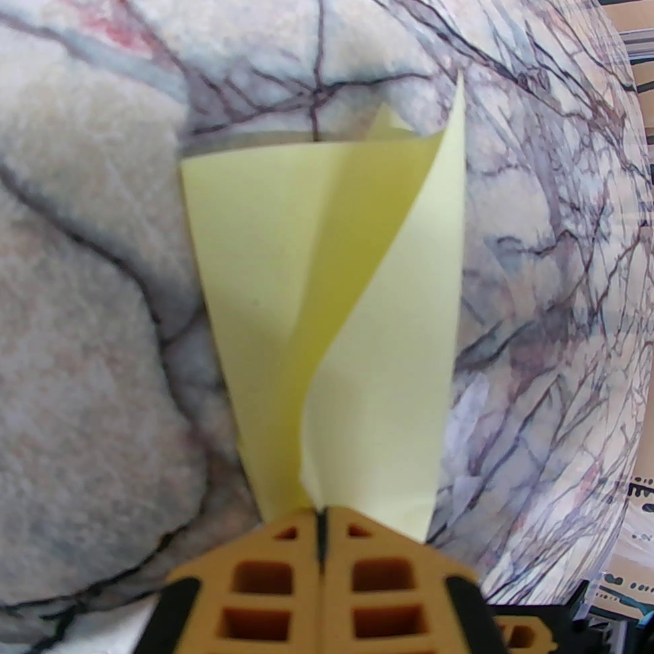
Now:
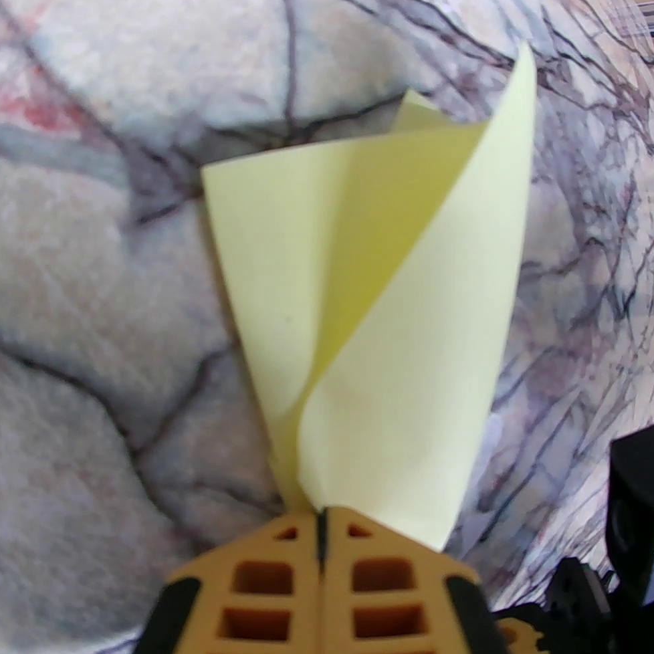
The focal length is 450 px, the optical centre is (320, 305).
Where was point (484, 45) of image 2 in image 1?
[474, 46]
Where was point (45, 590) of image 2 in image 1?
[46, 497]
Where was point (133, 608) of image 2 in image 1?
[137, 529]
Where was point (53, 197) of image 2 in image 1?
[124, 100]
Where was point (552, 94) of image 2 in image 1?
[531, 97]
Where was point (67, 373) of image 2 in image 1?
[113, 253]
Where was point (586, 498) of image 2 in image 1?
[565, 488]
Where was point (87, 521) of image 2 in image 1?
[105, 414]
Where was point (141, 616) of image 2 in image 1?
[144, 541]
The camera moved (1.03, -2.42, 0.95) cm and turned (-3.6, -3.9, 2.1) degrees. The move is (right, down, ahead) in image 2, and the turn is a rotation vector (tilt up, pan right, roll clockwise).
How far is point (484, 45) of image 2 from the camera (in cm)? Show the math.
In image 1: (474, 46)
Lens distortion: too large to triangulate
Estimated depth ≈ 12.5 cm
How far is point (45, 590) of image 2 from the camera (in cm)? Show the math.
In image 1: (46, 497)
Lens distortion: too large to triangulate
Estimated depth ≈ 6.2 cm
